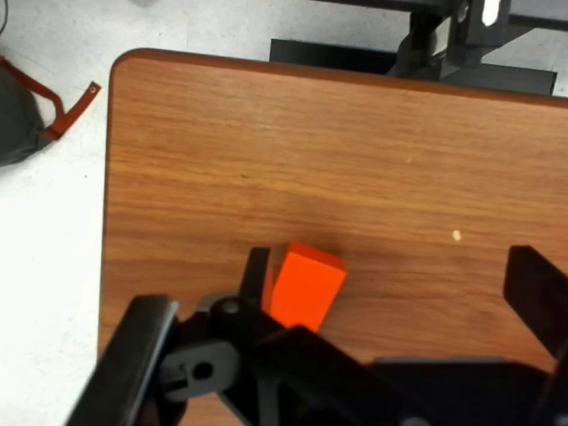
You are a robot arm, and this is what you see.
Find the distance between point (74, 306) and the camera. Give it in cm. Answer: 105.8 centimeters
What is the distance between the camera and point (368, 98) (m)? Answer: 0.220 meters
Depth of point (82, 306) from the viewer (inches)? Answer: 41.5 inches
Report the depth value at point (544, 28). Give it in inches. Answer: 8.6 inches
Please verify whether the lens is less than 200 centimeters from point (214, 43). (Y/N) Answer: Y
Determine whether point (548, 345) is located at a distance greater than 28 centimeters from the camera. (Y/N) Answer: N
